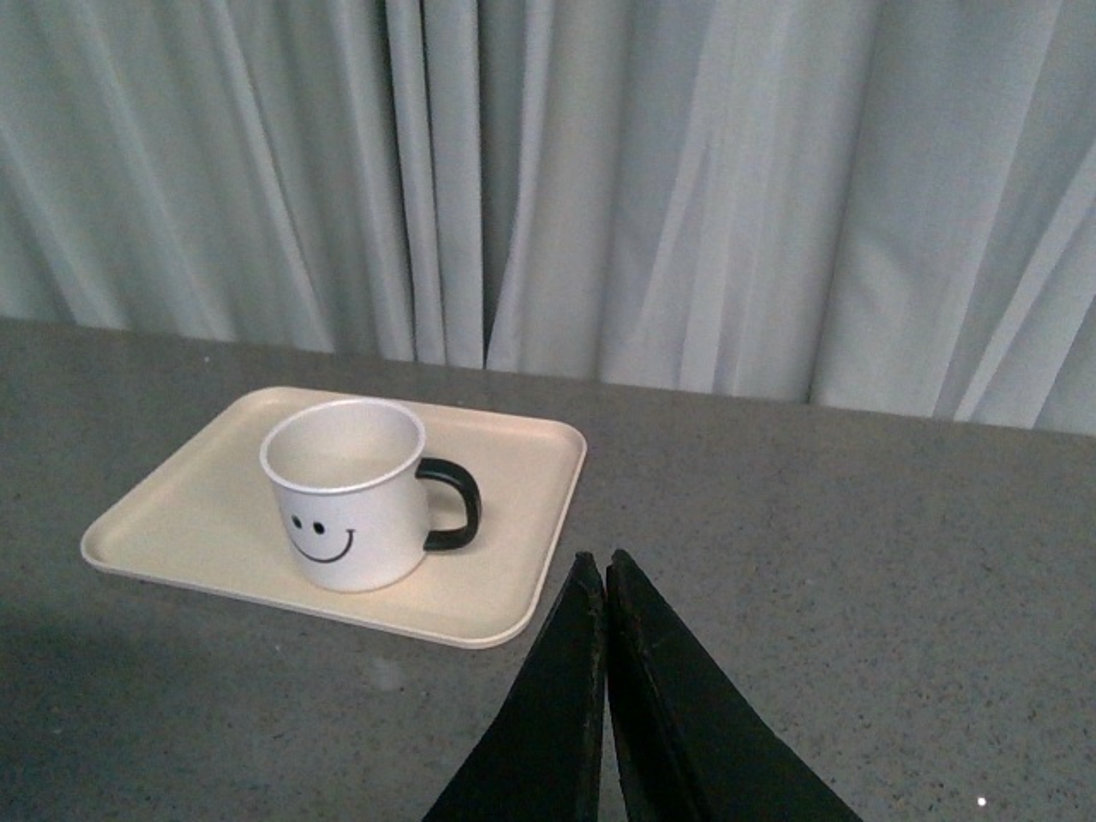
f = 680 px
the mug span across (inches): 4
closest between the mug and the plate: mug
